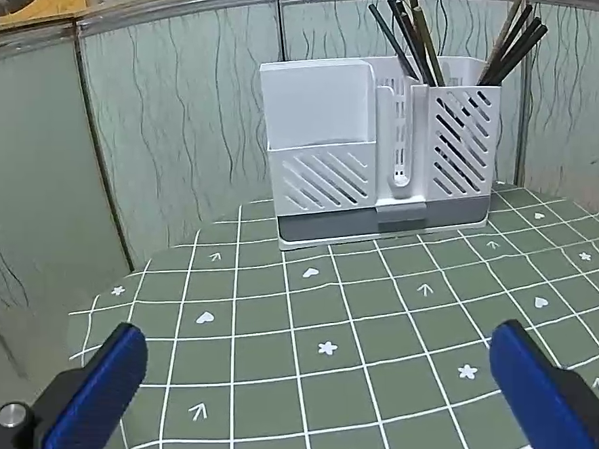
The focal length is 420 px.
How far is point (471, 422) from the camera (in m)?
0.237
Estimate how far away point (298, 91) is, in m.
0.387
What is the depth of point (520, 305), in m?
0.330
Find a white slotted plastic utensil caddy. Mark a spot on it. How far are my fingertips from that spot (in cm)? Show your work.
Where the fingertips would meet: pixel (315, 322), depth ≈ 13.1 cm
White slotted plastic utensil caddy: pixel (385, 152), depth ≈ 40.9 cm
Ahead = object depth − fingertip depth = 40.9 − 13.1 = 27.8 cm
Right of the fingertips ≈ 7.0 cm
Down from the fingertips ≈ -9.6 cm
Distance = √(ahead² + right² + down²) = √(27.8² + 7.0² + (-9.6)²) = 30.2 cm
